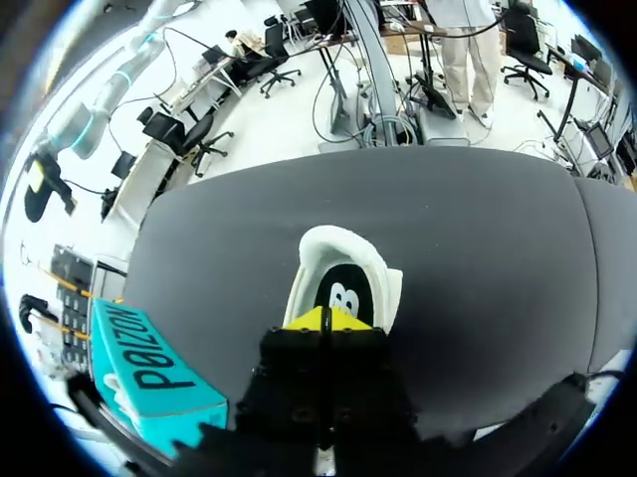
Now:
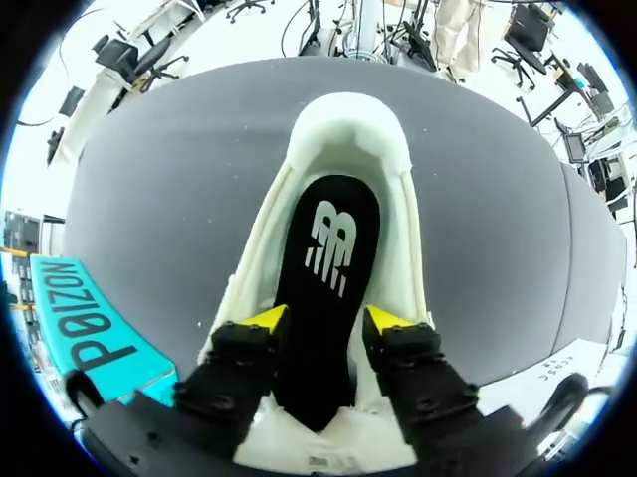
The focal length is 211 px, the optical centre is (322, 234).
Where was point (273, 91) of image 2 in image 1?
[304, 191]
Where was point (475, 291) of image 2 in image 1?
[479, 341]
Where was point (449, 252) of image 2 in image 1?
[450, 312]
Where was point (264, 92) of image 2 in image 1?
[297, 192]
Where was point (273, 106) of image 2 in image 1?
[305, 205]
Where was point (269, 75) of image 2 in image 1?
[299, 174]
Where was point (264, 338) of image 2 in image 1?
on the gripper
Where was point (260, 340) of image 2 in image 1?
on the gripper
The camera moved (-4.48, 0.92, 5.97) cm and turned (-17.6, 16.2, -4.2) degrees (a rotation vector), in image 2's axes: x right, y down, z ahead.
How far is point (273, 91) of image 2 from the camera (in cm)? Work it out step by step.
Match in image 1: (304, 191)
Lens distortion: too large to triangulate
Depth ≈ 20.4 cm
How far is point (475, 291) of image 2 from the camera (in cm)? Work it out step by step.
Match in image 1: (479, 341)
Lens distortion: too large to triangulate
Depth ≈ 16.2 cm
